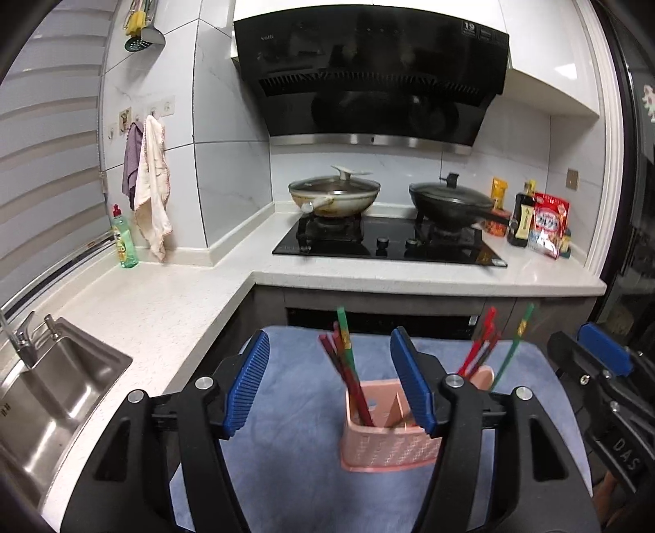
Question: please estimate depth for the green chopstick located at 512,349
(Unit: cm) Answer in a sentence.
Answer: I'd say 23.2 centimetres.

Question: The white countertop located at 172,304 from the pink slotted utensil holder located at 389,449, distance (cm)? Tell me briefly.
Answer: roughly 54.0 centimetres

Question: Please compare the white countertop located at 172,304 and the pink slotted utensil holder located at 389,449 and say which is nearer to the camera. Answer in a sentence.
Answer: Pretty sure it's the pink slotted utensil holder.

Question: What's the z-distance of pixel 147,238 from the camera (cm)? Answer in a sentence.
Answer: The camera is 63.8 centimetres from pixel 147,238.

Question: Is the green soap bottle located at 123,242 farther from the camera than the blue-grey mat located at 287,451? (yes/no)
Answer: yes

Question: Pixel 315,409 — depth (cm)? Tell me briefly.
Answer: About 36.0 centimetres.

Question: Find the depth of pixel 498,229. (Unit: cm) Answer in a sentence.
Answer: The depth is 91.0 centimetres.

